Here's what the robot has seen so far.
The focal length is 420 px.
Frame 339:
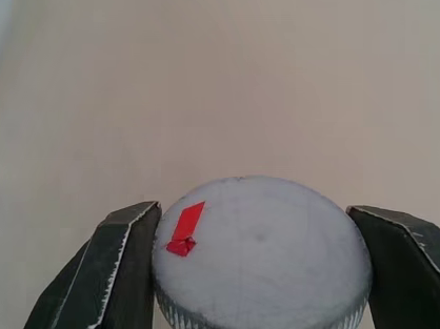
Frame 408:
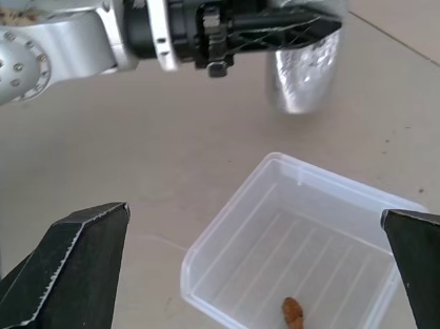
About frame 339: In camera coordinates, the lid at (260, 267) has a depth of 8.0cm.
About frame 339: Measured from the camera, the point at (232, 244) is 8.5cm away.
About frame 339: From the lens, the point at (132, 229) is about 7.7cm away.
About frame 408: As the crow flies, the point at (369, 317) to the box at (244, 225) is 9.6cm.
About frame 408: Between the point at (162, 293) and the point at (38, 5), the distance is 19.7cm.
